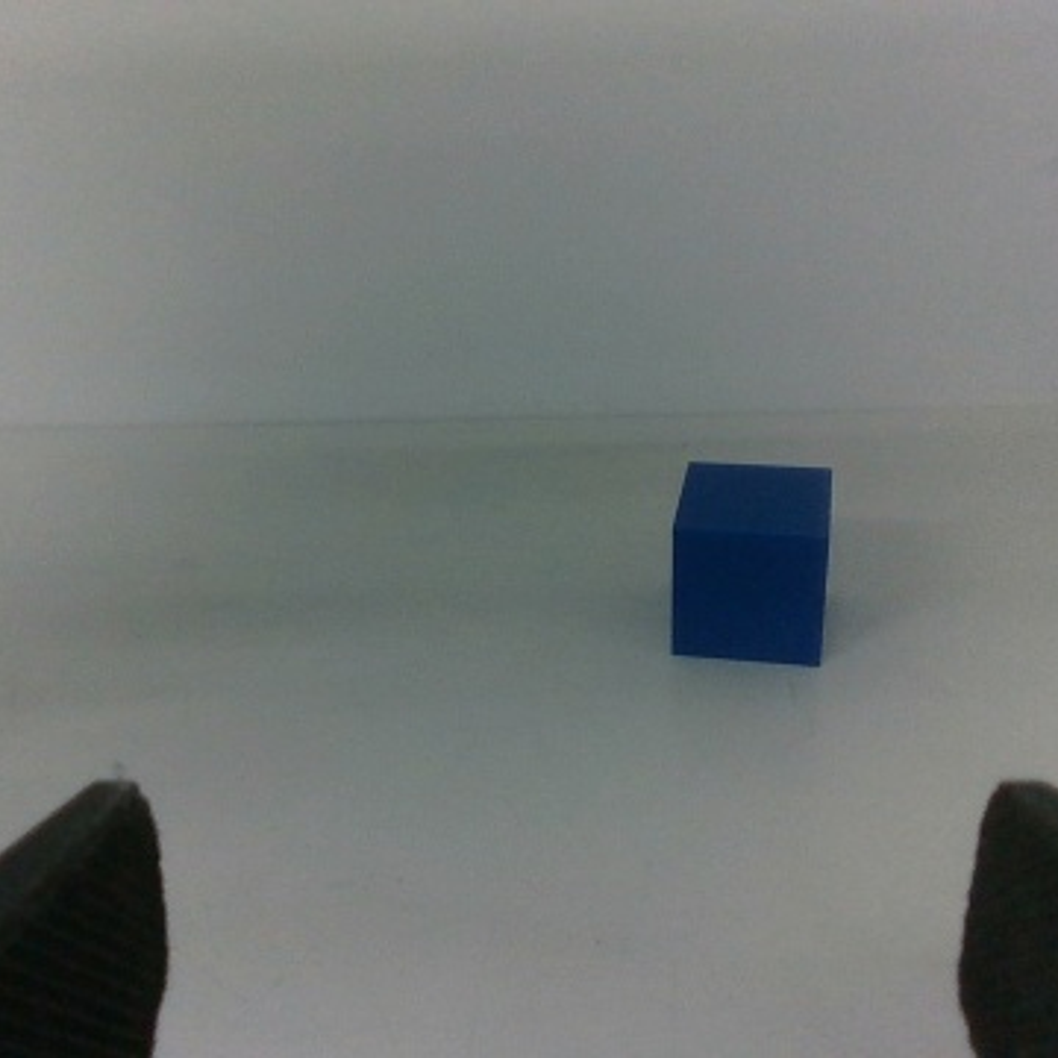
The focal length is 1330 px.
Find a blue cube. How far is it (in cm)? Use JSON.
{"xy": [753, 565], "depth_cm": 43.2}
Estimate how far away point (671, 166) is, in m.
0.59
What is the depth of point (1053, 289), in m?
0.60
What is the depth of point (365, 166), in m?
0.60
